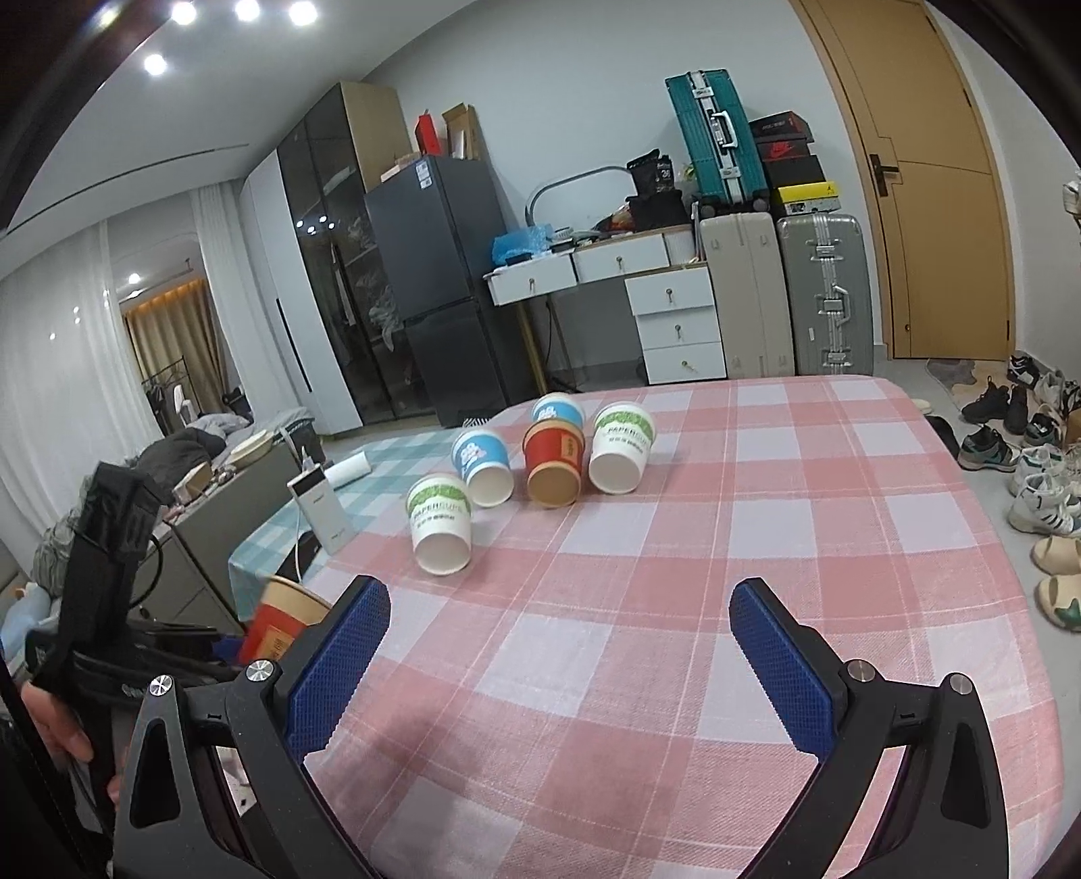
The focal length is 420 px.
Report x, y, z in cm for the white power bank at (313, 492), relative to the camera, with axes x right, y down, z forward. (-42.7, 4.9, 63.4)
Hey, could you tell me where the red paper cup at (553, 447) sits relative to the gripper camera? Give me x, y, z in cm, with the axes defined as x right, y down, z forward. (-0.4, -1.8, 44.0)
